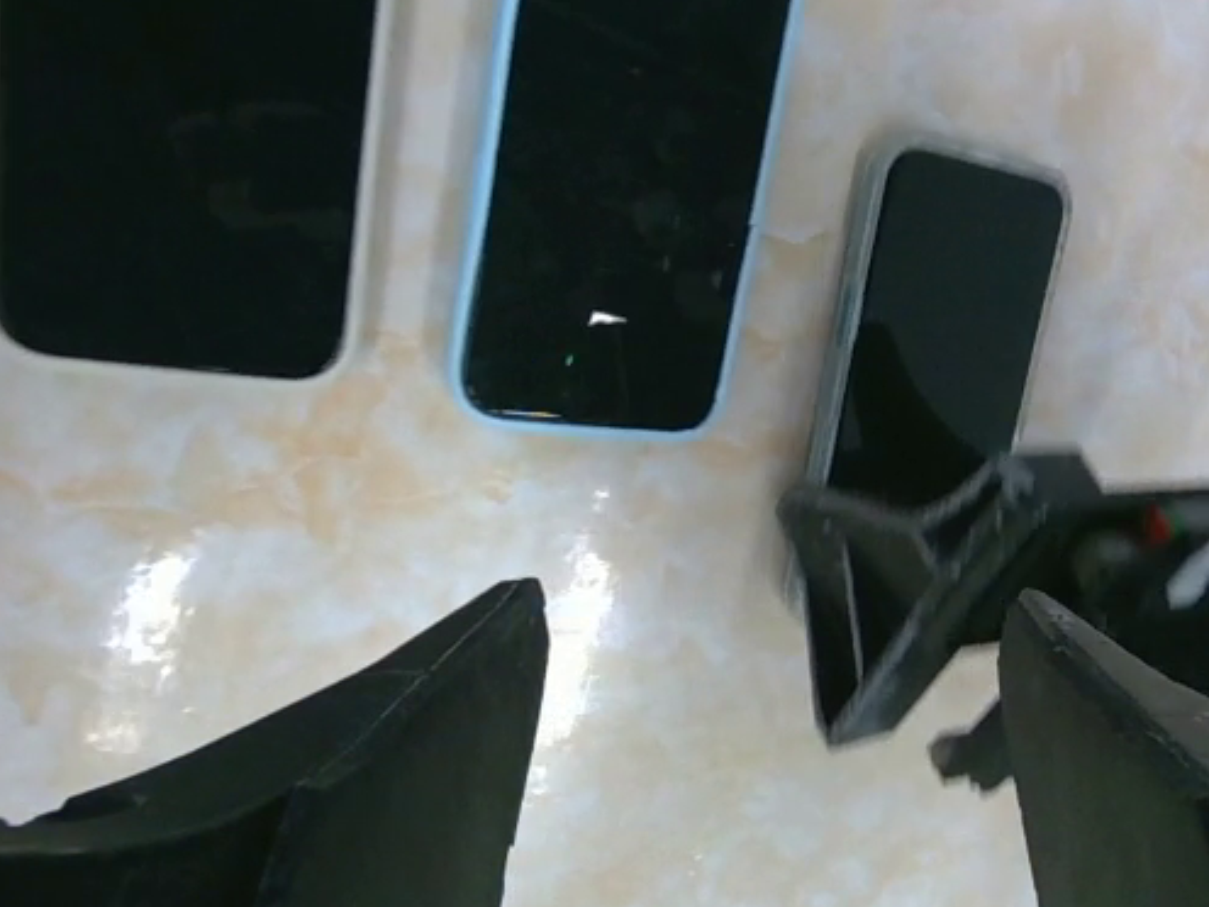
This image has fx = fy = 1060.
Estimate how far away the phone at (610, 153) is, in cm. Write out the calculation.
Physical span ≈ 7.1 cm
Edge pixels: (490, 134), (762, 177)
Span in the image = √((762 − 490)² + (177 − 134)²) = 275 px
Depth = focal length × physical span ÷ span in the image = 1060 × 7.1 ÷ 275 = 27.4 cm
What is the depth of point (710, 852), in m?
0.35
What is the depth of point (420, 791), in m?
0.10
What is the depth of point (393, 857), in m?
0.09
